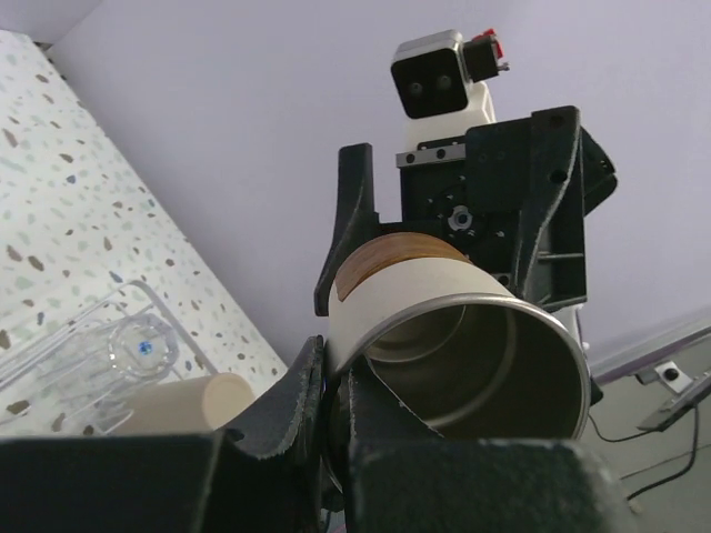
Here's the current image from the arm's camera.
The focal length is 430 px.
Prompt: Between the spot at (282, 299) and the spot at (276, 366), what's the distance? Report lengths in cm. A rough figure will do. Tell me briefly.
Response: 13 centimetres

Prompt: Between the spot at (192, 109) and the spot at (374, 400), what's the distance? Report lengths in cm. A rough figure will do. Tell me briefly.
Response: 79 centimetres

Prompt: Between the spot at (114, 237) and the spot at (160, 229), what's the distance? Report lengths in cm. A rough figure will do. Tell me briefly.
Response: 11 centimetres

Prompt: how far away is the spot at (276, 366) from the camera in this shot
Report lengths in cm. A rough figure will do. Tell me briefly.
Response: Estimated at 83 centimetres.

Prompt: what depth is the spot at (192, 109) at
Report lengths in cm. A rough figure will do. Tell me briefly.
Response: About 75 centimetres from the camera.

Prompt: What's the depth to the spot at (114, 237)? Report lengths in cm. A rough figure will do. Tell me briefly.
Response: Depth: 62 centimetres.

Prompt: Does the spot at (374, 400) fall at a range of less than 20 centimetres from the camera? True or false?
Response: true

